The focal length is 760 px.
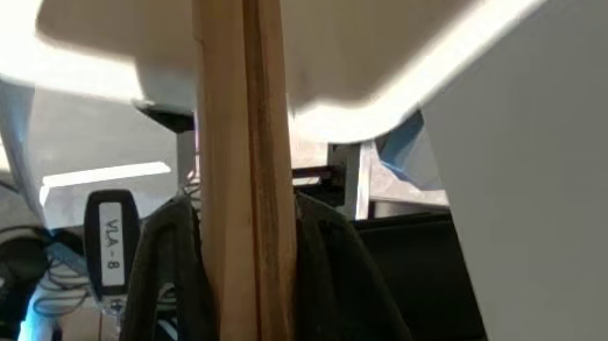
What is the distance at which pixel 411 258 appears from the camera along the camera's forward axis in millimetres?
459

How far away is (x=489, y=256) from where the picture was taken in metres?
0.17

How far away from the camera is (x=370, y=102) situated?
0.14 metres

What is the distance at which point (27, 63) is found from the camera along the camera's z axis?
0.11m

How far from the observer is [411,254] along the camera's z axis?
0.46 m

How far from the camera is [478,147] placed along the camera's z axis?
174 mm

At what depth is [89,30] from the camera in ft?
0.37

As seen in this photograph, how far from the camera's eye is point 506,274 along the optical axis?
0.533 feet

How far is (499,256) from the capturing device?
16.4 cm
